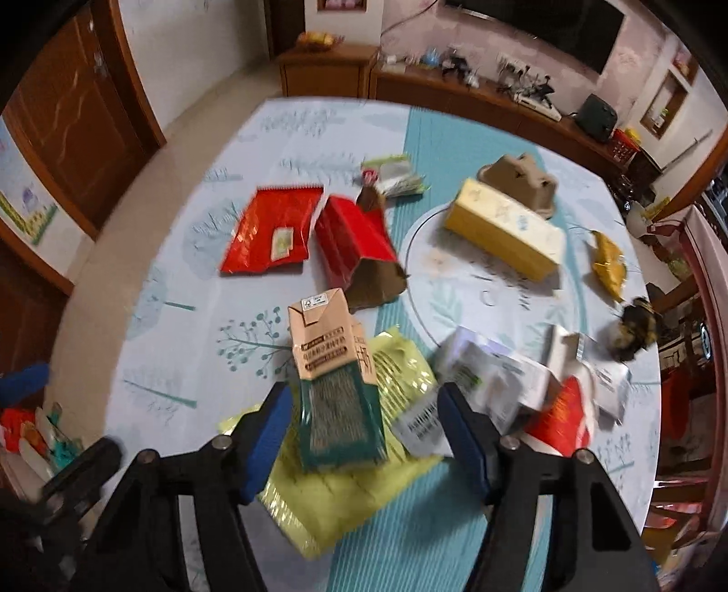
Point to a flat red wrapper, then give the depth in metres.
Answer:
(273,232), 0.236 metres

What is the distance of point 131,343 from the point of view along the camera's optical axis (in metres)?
0.20

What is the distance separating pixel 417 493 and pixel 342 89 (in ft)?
5.20

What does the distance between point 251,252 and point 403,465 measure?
8.23 inches

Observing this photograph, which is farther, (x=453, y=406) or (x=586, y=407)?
(x=586, y=407)

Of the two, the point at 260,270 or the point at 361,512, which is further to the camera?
the point at 260,270

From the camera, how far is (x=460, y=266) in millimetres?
243

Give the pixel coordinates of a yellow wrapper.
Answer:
[608, 263]

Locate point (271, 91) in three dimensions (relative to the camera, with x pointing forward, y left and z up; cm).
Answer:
(157.2, 72.3, 172.6)

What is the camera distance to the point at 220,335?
0.21 m

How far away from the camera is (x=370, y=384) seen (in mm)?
142

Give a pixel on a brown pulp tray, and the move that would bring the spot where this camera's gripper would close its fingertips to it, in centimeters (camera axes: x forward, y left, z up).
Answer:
[523, 180], offset (12.1, -17.8, 18.6)

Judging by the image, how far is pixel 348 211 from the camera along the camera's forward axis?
199 millimetres

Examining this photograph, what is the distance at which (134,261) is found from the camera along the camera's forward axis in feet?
3.21

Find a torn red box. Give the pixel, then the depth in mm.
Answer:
(352,239), 183 mm

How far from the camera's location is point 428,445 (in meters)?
0.15

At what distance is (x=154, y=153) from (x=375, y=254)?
85.48 inches

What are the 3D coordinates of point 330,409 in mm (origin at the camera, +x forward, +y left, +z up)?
(139, 18, -50)

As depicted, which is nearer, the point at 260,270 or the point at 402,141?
the point at 260,270

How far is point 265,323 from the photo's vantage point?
21.4 centimetres

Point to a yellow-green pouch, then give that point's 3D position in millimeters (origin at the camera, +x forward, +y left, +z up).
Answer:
[337,482], at (152, 17, -107)

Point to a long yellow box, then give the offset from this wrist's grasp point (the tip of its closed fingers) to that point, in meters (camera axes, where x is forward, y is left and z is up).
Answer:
(505, 235), offset (0.090, -0.125, 0.106)

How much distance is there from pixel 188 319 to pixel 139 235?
1343 millimetres
